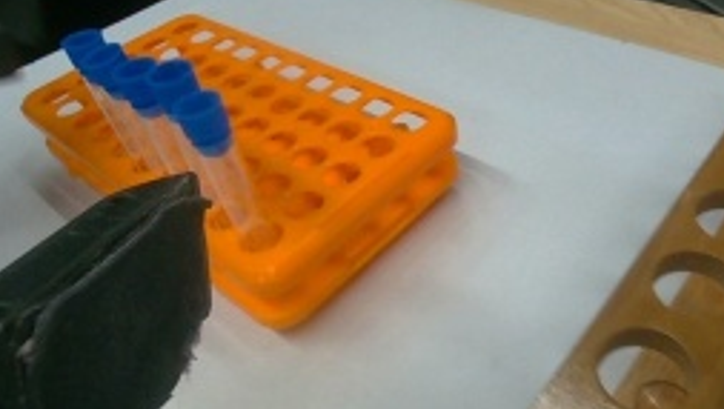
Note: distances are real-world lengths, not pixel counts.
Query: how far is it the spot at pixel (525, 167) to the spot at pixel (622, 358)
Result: around 4.8 inches
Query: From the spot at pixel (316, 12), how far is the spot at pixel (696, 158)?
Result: around 12.9 inches
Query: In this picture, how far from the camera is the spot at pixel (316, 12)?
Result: around 20.2 inches
